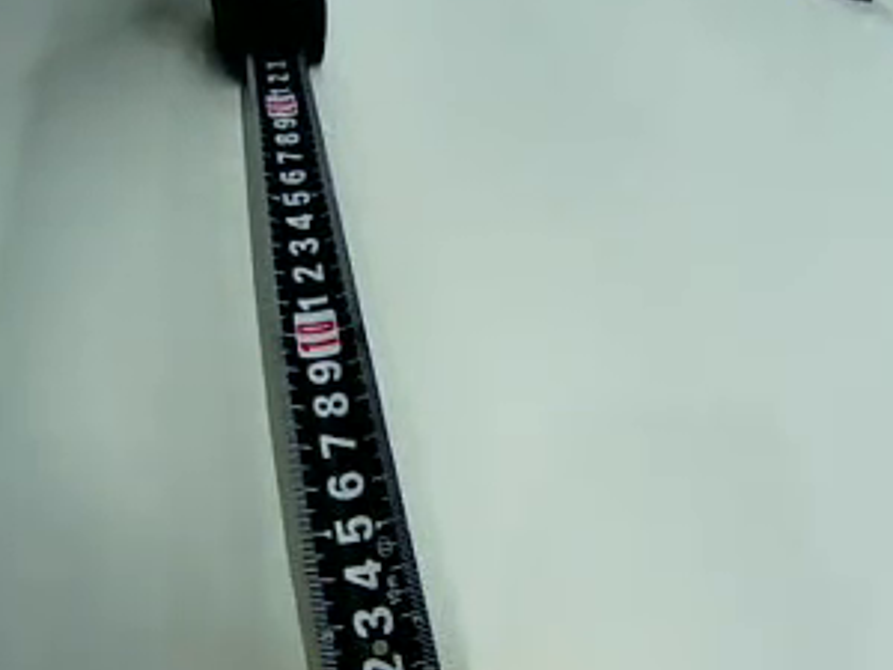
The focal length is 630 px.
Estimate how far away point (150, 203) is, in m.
0.20
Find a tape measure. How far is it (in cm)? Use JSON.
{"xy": [352, 564], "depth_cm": 12.7}
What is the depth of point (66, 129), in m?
0.22
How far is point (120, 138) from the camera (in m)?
0.21
